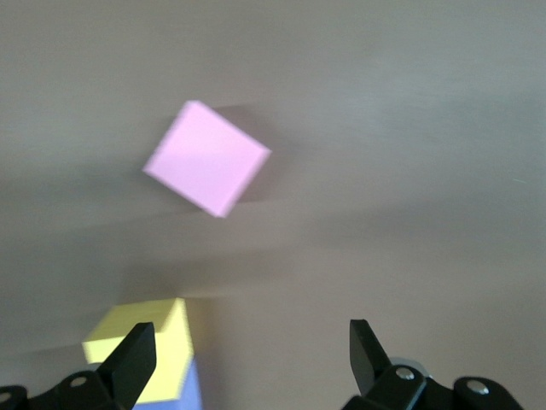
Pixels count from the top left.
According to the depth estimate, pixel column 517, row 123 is 11.6 inches from the camera.
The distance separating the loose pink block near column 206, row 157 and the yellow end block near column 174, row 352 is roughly 6.8 inches.
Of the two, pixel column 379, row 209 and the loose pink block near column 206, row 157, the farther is pixel column 379, row 209.
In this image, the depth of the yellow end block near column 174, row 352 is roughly 11.2 inches.
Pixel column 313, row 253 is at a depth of 12.2 inches.
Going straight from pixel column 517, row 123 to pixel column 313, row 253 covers 8.6 inches.
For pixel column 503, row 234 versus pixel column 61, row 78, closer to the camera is pixel column 61, row 78.
